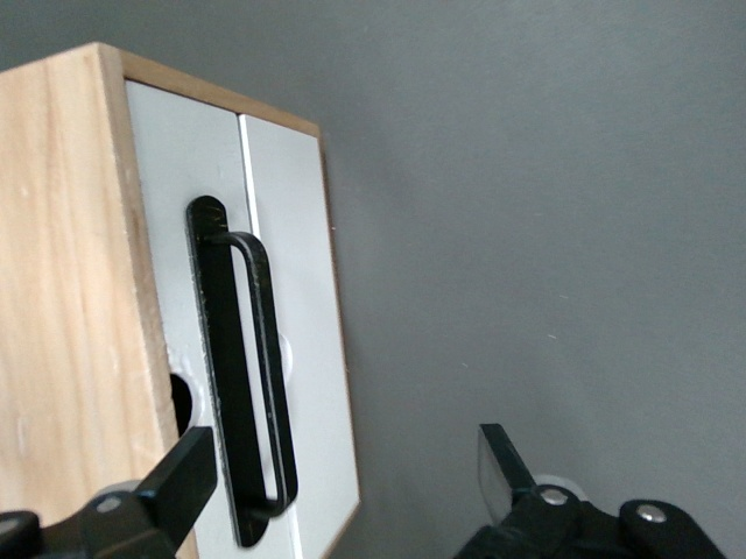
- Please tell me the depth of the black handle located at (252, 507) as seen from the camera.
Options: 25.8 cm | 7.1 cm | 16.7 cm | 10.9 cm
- 25.8 cm
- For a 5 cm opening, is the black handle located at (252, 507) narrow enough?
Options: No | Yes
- Yes
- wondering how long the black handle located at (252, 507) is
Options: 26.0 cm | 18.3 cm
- 18.3 cm
